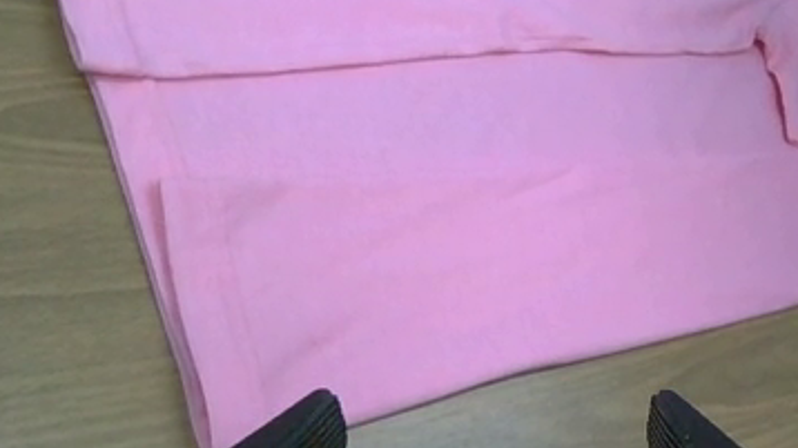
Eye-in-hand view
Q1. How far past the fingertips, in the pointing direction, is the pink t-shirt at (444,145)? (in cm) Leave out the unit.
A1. 22.5

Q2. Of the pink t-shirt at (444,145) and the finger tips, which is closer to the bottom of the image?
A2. the finger tips

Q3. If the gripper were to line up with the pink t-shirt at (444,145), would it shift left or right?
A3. left

